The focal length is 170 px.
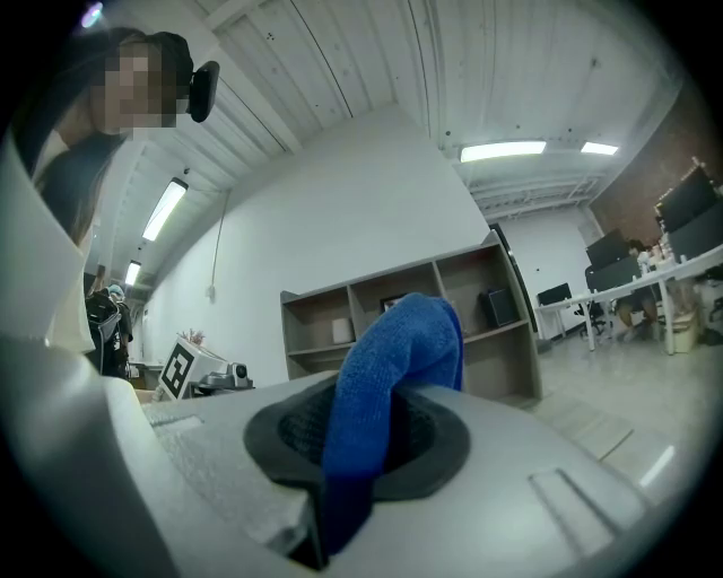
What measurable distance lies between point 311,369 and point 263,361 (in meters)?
0.374

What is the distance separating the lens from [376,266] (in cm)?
78.0

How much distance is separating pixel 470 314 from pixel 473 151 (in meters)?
1.757

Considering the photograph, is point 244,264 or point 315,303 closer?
point 315,303

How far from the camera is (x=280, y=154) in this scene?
1.397 metres

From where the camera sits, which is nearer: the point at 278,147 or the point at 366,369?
the point at 366,369

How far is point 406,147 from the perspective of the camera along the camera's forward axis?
36.03 inches

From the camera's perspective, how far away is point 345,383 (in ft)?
0.245

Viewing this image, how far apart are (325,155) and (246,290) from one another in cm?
119.4

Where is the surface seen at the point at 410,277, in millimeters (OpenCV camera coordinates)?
(191, -47, 659)

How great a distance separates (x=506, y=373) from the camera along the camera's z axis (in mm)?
498

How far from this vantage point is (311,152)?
1208mm

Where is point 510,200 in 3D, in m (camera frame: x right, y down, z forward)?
(2.986, -1.799, 2.564)

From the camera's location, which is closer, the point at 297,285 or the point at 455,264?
the point at 455,264

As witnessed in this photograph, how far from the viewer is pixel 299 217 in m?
1.029

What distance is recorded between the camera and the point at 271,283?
0.973m

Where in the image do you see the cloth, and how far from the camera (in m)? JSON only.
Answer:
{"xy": [395, 350], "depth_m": 0.085}
